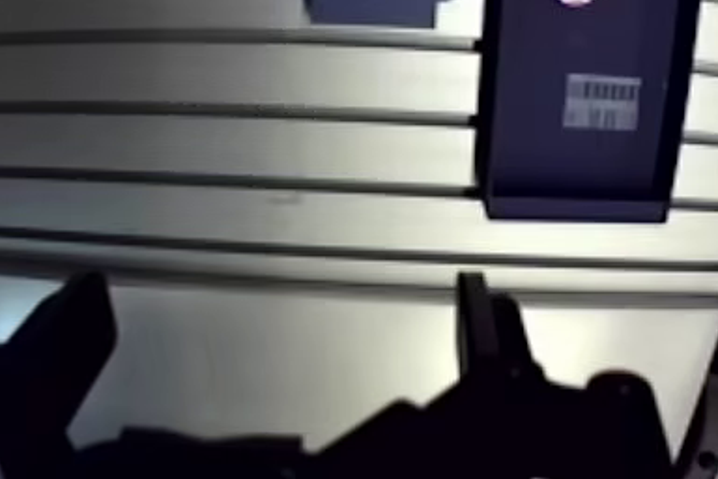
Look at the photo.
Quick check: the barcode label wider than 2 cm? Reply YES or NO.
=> YES.
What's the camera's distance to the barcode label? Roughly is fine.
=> Approximately 45 cm.
